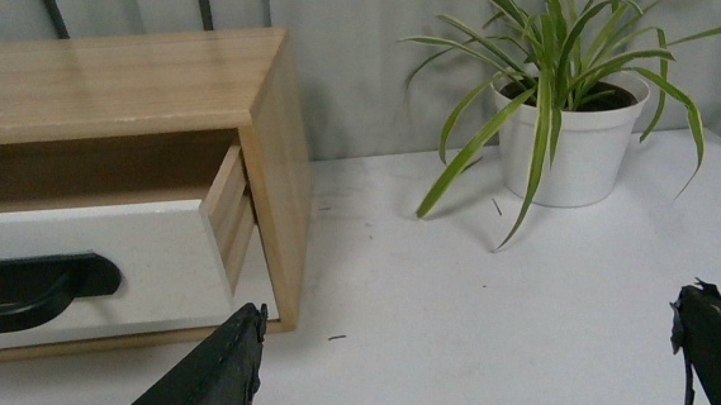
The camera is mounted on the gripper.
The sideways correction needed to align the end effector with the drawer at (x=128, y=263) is 0.16 metres to the left.
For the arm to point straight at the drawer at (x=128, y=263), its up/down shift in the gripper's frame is 0.10 metres down.
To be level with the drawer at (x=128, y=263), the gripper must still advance 0.14 metres.
